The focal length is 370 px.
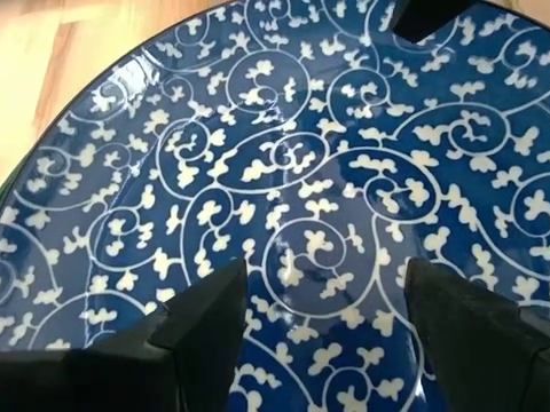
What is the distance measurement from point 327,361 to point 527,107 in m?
0.102

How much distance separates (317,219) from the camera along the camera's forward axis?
0.379 ft

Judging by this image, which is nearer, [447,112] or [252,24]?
[447,112]

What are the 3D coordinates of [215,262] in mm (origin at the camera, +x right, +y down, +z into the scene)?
(-18, 18, 118)

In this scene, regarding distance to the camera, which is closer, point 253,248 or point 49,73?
point 253,248

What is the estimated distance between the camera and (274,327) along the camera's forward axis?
0.352 feet

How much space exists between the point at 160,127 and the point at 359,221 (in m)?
0.083

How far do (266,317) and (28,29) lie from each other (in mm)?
230

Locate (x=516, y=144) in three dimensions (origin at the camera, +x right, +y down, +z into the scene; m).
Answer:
(0.077, -0.020, 0.113)

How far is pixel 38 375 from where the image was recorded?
0.036 m

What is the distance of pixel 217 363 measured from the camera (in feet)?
0.250

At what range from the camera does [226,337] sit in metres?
0.082

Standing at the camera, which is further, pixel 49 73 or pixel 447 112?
pixel 49 73

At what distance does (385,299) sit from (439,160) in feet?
0.159

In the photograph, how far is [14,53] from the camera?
0.723 feet

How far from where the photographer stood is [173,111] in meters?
0.145

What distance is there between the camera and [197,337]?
0.066 m

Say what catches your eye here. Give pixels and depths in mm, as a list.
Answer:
- blue plate (361, 196): 116 mm
